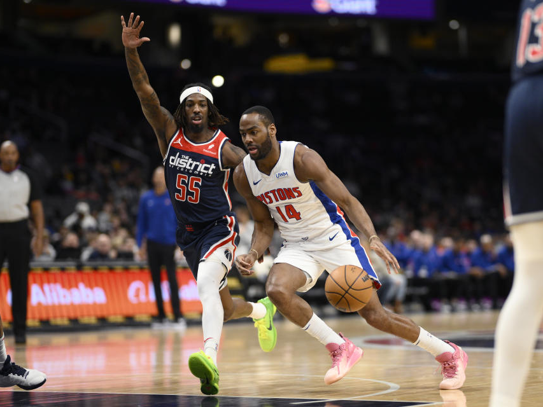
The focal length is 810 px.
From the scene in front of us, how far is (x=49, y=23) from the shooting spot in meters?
33.1

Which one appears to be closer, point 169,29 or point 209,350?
point 209,350

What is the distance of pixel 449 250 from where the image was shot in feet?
66.0

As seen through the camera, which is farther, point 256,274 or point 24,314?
point 256,274

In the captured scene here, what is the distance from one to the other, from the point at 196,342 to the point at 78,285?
12.1ft

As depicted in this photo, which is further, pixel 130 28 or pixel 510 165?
pixel 130 28

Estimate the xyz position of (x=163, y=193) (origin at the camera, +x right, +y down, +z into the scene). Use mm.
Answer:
(-1712, -156, 12883)

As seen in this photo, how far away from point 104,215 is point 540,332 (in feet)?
35.6

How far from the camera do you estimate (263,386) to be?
5.80 m

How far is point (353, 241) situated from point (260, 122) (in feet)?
3.87

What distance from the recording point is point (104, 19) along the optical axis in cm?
3297

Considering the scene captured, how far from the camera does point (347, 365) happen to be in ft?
18.7

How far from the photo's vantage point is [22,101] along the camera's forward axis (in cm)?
2436

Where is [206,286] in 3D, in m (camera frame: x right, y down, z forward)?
(-0.47, 0.60, 5.88)

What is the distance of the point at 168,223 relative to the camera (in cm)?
1274

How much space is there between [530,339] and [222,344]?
7.36 meters

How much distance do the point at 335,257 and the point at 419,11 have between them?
69.4 ft

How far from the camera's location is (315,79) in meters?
31.1

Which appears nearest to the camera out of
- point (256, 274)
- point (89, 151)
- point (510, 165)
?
point (510, 165)

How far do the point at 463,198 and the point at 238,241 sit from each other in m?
25.6

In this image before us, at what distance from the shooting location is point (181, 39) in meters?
28.9

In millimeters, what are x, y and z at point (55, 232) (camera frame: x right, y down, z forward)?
(-4933, 662, 18639)

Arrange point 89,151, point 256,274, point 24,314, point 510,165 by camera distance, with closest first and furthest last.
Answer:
point 510,165 < point 24,314 < point 256,274 < point 89,151
